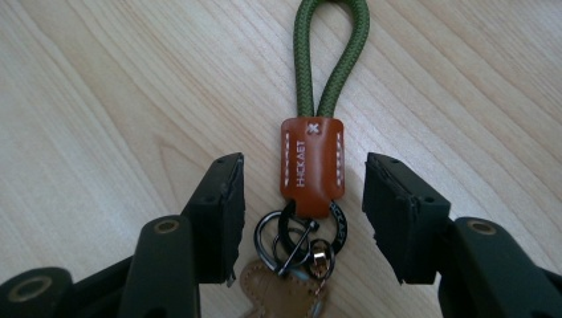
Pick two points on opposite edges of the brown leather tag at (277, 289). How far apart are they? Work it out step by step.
Real span ≈ 3.3 cm
Endpoints: (243, 289), (325, 289)
Span in pixels = 325 − 243 = 82 px
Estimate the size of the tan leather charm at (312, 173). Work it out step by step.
Real span ≈ 3.9 cm
Endpoints: (312, 117), (312, 216)
Span in pixels = 216 − 117 = 99 px
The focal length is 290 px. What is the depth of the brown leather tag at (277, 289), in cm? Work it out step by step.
Depth = focal length × real span ÷ span in pixels = 290 × 3.3 ÷ 82 = 11.7 cm
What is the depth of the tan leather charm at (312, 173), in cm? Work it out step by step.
Depth = focal length × real span ÷ span in pixels = 290 × 3.9 ÷ 99 = 11.4 cm
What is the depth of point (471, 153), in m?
0.12
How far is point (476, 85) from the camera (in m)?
0.12
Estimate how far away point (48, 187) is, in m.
0.13
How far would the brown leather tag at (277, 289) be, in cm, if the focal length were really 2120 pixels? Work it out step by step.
Depth = focal length × real span ÷ span in pixels = 2120 × 3.3 ÷ 82 = 85.3 cm
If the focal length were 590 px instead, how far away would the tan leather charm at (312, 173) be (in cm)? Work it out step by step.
Depth = focal length × real span ÷ span in pixels = 590 × 3.9 ÷ 99 = 23.2 cm
